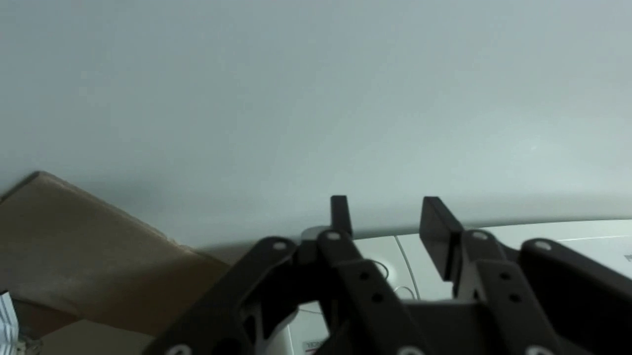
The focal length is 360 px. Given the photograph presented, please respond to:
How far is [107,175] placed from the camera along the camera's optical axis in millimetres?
192

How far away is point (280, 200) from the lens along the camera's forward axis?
0.783ft

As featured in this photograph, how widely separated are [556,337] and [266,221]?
19.6cm

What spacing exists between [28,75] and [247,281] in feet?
0.428

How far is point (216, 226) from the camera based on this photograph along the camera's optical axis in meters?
0.242

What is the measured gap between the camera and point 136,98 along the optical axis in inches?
6.51

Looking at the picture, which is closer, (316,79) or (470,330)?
(470,330)

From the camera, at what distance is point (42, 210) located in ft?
0.646

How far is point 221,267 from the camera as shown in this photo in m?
0.274

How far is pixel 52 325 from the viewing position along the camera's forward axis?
273 millimetres

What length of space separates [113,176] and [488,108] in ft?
0.721

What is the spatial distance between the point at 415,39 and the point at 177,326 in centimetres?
16.0

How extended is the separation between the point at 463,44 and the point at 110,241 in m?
0.234

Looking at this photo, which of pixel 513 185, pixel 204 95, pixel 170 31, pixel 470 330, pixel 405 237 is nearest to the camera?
pixel 470 330

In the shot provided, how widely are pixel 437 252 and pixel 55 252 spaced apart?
222 millimetres

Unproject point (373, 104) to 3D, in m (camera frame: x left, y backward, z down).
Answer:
(-0.031, -0.200, -0.041)

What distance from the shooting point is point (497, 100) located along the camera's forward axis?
0.220 meters

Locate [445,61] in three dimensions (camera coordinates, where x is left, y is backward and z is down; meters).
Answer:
(-0.067, -0.191, -0.062)

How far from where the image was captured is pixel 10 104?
0.506 feet

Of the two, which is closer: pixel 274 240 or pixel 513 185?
pixel 274 240

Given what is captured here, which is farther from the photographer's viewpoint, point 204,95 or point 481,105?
point 481,105

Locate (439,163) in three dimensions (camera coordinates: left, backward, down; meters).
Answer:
(-0.083, -0.249, -0.010)

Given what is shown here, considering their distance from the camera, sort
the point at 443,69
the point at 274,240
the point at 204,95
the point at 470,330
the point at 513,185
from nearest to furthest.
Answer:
the point at 470,330
the point at 274,240
the point at 204,95
the point at 443,69
the point at 513,185
